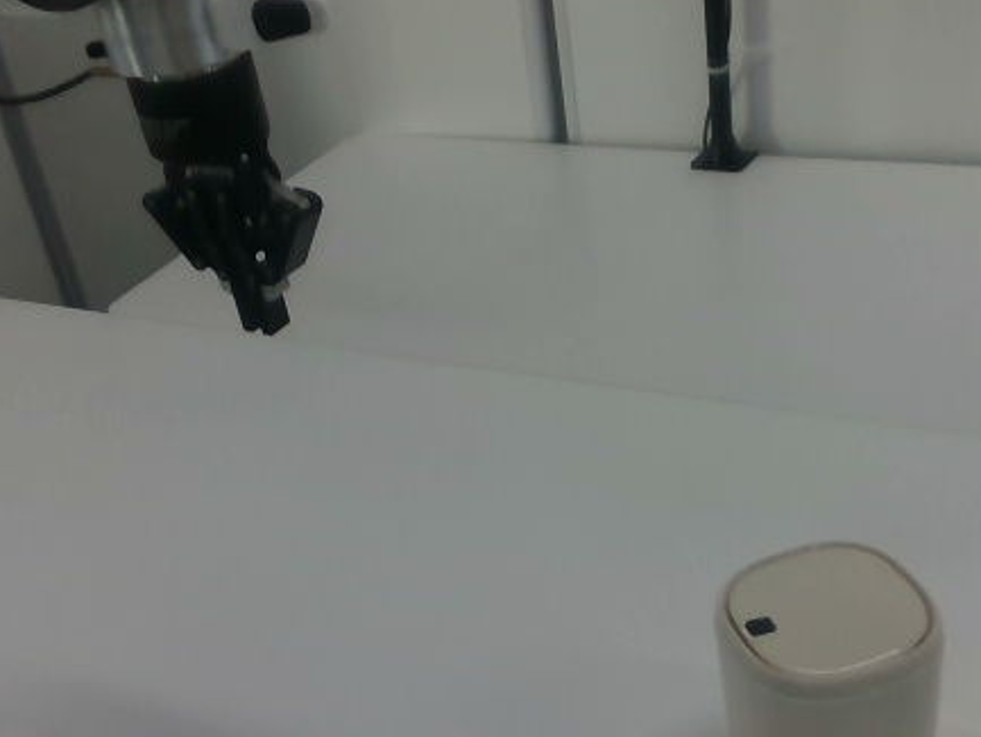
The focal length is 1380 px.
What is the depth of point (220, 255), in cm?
88.1
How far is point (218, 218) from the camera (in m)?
0.86
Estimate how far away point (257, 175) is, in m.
0.83
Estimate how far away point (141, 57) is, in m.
0.78
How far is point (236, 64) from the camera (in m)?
0.82
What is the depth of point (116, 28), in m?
0.77
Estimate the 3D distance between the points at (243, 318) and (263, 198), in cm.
9.8
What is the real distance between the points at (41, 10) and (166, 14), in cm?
8.5
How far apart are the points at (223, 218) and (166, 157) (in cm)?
5.3
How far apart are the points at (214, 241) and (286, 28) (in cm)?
14.8
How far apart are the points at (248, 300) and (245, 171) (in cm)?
10.3
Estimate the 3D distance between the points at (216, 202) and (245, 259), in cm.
4.2
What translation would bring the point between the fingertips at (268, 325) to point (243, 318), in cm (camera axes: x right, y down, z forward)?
-1.5, -0.4, -0.8
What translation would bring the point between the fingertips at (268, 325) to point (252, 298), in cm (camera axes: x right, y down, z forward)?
-0.9, -1.7, -0.7
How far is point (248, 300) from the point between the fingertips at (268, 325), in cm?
2.2
